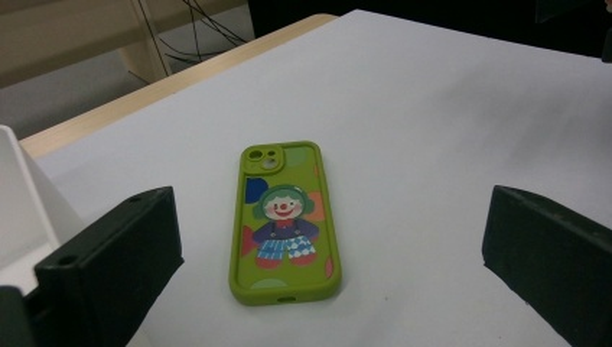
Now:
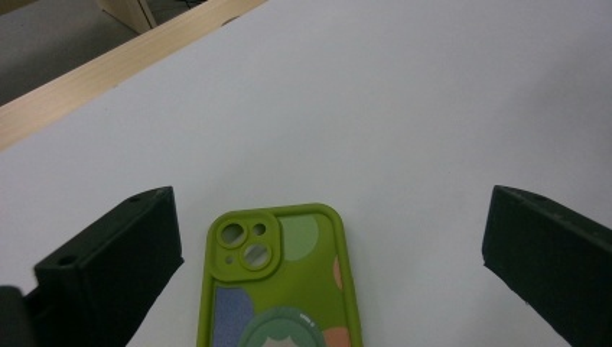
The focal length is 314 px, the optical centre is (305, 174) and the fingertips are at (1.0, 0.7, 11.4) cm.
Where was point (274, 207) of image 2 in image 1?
[280, 143]
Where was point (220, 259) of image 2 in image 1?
[248, 165]
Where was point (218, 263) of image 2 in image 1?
[247, 167]
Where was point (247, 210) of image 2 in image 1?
[264, 144]
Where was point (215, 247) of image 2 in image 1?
[246, 161]
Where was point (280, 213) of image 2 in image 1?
[284, 146]
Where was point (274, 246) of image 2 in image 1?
[280, 159]
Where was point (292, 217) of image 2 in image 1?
[291, 148]
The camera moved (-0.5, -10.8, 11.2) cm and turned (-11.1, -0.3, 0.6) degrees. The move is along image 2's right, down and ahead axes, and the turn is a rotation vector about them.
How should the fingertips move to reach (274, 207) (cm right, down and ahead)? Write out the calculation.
Match in image 1: (280, 143)
Lens distortion: small
Without the rotation = (280, 143) rotated by (11.1, 0.3, -0.6) degrees = (280, 80)
Parallax in y = 80 - 207 = -127 px
Pixels from centre = 80 - 174 = -94 px
Depth = (focal length · move down - pixels from centre · move ahead) / parallax = (314 · (-10.8) - (-94) · 11.2) / (-127) = (-3391.2 - (-1052.8)) / (-127) = -2338.4 / (-127) = 18.4 cm
Right of the camera = (x - centre x) · depth / focal length = (274 - 305) · 18.4 / 314 = -1.8 cm
Down from the camera = (y - centre y) · depth / focal length = (207 - 174) · 18.4 / 314 = 1.9 cm
Offset = (right, down, depth) - fingertips = (-1.8, 1.9, 18.4) - (1.0, 0.7, 11.4) = (-2.8, 1.2, 7.0) cm
Between the fingers? no
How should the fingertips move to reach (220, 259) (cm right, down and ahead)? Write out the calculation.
Match in image 1: (248, 165)
Lens distortion: small
Without the rotation = (248, 165) rotated by (11.1, 0.3, -0.6) degrees = (248, 104)
Parallax in y = 104 - 259 = -155 px
Pixels from centre = 104 - 174 = -70 px
Depth = (focal length · move down - pixels from centre · move ahead) / parallax = (314 · (-10.8) - (-70) · 11.2) / (-155) = (-3391.2 - (-784)) / (-155) = -2607.2 / (-155) = 16.8 cm
Right of the camera = (x - centre x) · depth / focal length = (220 - 305) · 16.8 / 314 = -4.5 cm
Down from the camera = (y - centre y) · depth / focal length = (259 - 174) · 16.8 / 314 = 4.5 cm
Offset = (right, down, depth) - fingertips = (-4.5, 4.5, 16.8) - (1.0, 0.7, 11.4) = (-5.5, 3.8, 5.4) cm
Between the fingers? no
